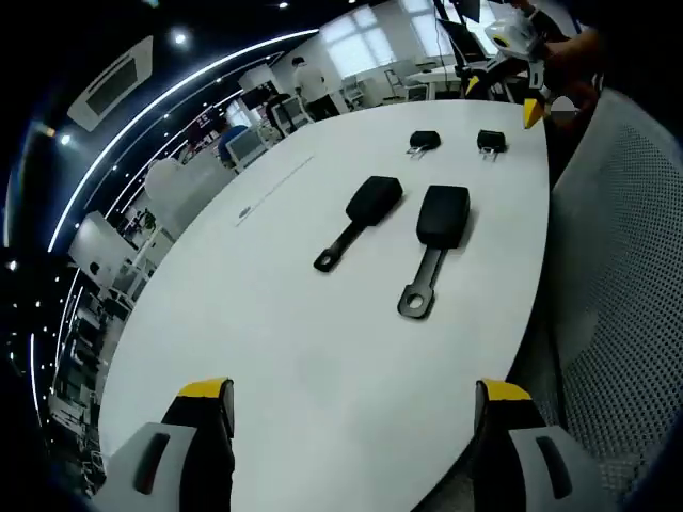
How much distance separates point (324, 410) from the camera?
16.8 centimetres

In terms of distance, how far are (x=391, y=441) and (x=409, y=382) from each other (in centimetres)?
5.0

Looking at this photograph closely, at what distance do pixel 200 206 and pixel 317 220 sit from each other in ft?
3.462

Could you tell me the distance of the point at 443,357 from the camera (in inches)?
6.20

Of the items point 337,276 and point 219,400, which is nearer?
point 219,400

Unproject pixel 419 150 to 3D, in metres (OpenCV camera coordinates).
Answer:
(0.125, -0.219, 0.356)

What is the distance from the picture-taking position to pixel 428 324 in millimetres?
179

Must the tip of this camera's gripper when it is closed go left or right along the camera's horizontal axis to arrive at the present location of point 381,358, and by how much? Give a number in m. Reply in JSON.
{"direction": "right", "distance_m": 0.022}

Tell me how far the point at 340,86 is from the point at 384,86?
758 millimetres

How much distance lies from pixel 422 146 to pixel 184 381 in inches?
22.81

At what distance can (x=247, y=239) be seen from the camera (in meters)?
0.408

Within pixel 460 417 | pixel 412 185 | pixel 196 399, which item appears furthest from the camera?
pixel 412 185

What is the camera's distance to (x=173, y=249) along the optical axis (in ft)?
2.325

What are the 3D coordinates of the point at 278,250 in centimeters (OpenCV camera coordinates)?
(-11.3, -3.3, 33.5)

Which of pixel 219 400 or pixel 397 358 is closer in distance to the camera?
pixel 219 400

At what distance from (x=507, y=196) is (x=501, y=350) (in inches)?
7.41

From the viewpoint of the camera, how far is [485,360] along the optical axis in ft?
0.464

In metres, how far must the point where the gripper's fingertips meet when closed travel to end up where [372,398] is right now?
0.064

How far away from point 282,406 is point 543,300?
26.4 centimetres

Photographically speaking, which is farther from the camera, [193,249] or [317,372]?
[193,249]

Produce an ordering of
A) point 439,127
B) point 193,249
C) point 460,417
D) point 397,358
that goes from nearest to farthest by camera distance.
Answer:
point 460,417, point 397,358, point 439,127, point 193,249

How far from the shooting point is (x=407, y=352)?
173 millimetres

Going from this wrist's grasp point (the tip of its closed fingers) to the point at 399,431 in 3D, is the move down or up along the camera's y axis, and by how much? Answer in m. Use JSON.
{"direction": "down", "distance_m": 0.062}

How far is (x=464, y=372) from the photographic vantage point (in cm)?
14.3

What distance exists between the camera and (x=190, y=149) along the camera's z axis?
3268 mm

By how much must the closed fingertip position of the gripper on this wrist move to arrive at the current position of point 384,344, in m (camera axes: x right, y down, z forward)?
(0.025, 0.004, 0.070)

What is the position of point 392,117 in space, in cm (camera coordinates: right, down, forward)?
(12.2, -46.0, 55.6)
